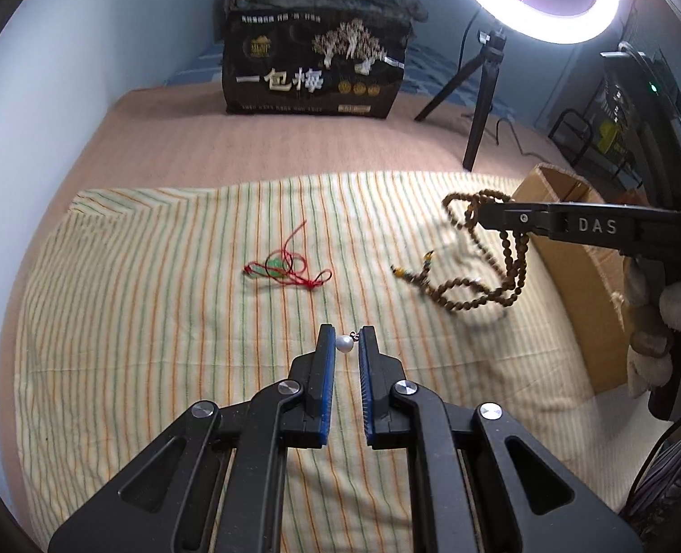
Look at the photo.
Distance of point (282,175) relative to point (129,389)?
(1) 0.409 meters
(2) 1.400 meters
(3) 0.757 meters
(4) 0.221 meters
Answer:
(4) 0.221 meters
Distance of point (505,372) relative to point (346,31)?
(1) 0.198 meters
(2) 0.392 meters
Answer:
(2) 0.392 meters
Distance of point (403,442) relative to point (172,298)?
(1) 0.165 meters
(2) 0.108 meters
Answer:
(1) 0.165 meters
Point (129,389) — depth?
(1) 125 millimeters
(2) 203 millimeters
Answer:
(1) 125 millimeters
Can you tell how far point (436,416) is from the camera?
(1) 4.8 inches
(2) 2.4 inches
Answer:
(2) 2.4 inches
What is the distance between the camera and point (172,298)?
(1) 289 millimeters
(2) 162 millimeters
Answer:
(2) 162 millimeters
